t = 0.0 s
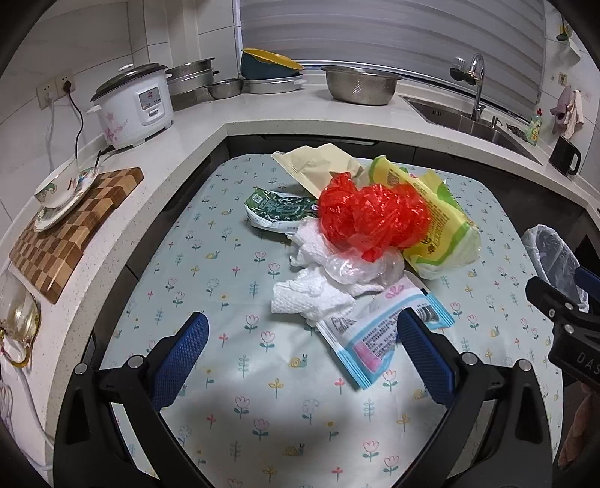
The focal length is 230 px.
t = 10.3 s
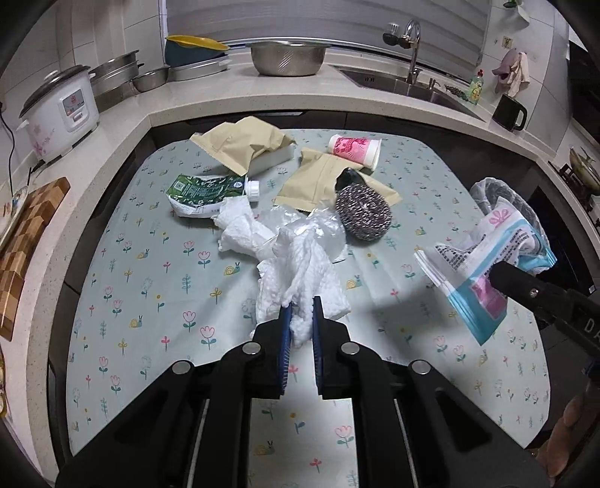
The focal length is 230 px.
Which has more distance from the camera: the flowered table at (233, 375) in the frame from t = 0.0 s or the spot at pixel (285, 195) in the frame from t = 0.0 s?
The spot at pixel (285, 195) in the frame from t = 0.0 s.

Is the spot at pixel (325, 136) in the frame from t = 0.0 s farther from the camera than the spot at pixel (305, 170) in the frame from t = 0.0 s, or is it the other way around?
The spot at pixel (325, 136) in the frame from t = 0.0 s.

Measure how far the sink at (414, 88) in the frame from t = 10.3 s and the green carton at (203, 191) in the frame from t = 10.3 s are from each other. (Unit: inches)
42.0in.

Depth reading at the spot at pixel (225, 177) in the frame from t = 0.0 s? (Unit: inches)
18.6in.

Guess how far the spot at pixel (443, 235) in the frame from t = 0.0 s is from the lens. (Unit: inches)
7.4in.

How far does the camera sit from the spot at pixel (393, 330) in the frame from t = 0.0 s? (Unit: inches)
7.1in.

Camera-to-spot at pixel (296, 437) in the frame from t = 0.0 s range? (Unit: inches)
6.4in.

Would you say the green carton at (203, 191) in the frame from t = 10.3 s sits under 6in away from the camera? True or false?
False.

